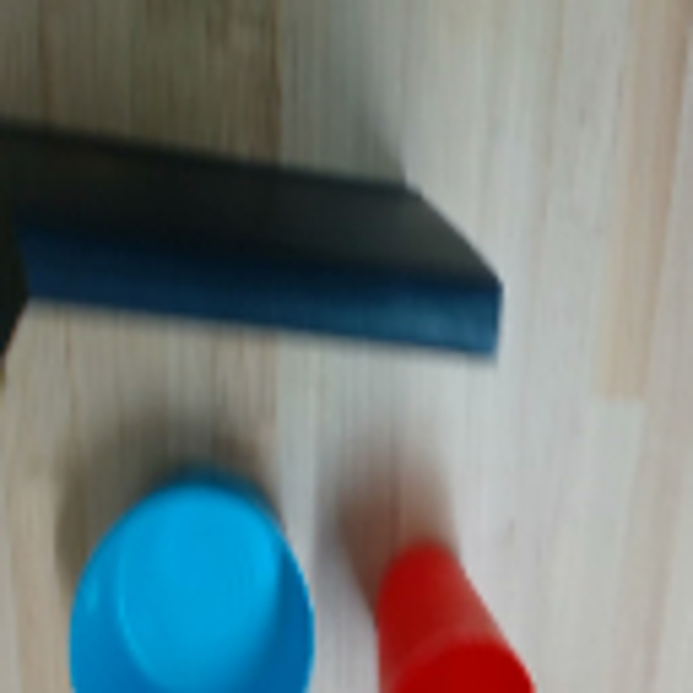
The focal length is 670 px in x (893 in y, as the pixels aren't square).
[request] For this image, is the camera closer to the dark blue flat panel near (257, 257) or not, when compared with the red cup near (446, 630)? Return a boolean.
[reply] True
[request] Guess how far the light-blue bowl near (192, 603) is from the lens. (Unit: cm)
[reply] Around 35.8cm.
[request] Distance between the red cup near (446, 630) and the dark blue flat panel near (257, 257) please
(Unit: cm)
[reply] Around 16.3cm.
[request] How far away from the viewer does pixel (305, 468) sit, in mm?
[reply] Around 353mm.
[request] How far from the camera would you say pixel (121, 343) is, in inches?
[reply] Around 13.1in.
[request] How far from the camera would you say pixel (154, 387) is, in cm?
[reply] Around 33.7cm.
